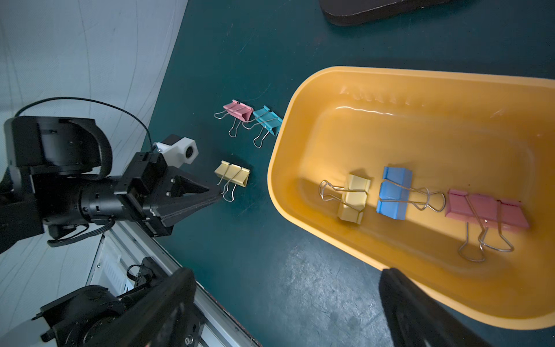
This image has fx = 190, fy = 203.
(1) Please verify whether the lens is less than 20 centimeters from the spot at 177,334. Reply YES or NO.
Solution: YES
(2) How far off is the spot at 303,236 from whoever took this picture (cm)?
Solution: 27.0
(3) What's the additional depth of the spot at 156,134 compared with the spot at 334,45 (cm)?
Solution: 18.3
